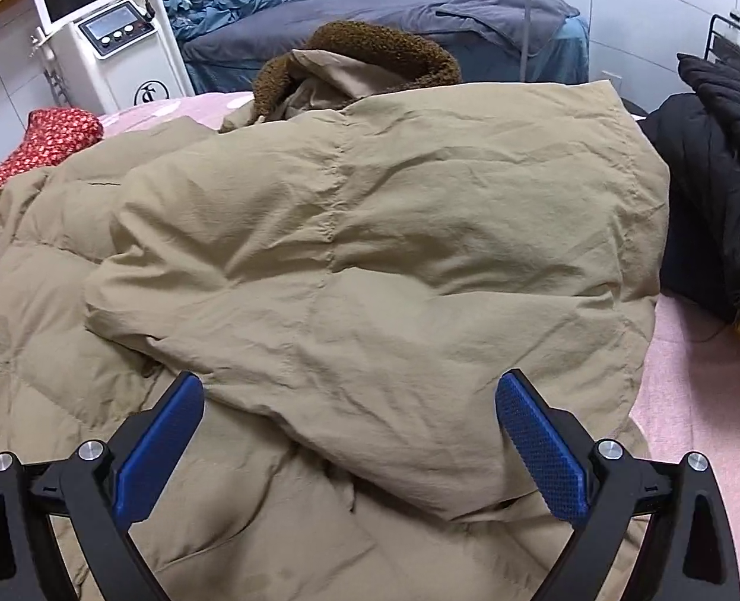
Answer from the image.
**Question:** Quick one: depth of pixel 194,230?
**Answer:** 17 centimeters

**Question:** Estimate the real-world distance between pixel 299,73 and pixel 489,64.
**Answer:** 58 centimeters

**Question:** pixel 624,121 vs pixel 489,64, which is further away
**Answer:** pixel 489,64

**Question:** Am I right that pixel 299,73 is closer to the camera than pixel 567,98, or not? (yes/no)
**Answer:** no

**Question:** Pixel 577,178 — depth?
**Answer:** 14 centimeters

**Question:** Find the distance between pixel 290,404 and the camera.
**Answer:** 14 centimeters

